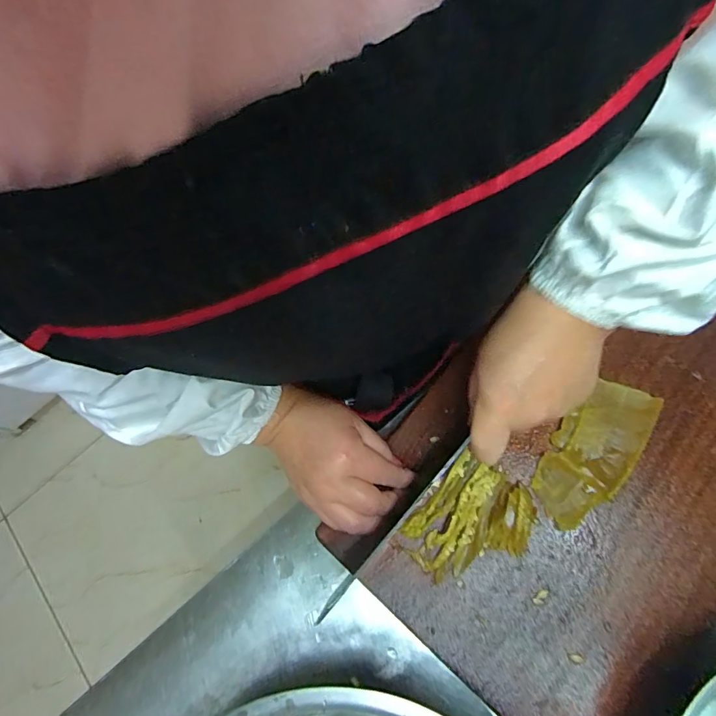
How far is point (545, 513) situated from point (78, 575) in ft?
4.214

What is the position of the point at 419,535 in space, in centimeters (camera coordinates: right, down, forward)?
(5.2, 15.1, 37.7)

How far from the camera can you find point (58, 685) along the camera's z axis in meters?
1.098

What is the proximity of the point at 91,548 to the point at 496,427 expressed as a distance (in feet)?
4.268

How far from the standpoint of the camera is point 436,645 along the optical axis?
35.0cm

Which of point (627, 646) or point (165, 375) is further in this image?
point (627, 646)

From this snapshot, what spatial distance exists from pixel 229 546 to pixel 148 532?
24.4 cm

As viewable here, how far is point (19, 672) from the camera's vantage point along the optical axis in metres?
1.108

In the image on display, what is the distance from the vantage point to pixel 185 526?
1.197 m

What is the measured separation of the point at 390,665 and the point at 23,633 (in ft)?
4.056

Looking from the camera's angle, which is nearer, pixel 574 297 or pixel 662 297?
pixel 662 297

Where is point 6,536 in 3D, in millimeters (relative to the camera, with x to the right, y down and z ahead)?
(-970, 491, 1221)

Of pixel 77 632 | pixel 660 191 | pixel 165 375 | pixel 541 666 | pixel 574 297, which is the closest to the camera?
pixel 660 191

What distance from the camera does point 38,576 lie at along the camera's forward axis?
1.178 meters

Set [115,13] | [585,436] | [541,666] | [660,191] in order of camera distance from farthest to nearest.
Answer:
[585,436], [541,666], [660,191], [115,13]

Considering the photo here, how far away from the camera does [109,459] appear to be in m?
1.285

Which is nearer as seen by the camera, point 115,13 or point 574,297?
point 115,13

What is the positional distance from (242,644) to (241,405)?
0.232 m

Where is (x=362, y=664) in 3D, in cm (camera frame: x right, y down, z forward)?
(0.4, 26.2, 37.9)

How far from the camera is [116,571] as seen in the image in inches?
46.39

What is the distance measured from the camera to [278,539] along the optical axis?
0.422 metres

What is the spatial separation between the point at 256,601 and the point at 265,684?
0.211ft

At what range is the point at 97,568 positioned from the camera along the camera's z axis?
1181 millimetres
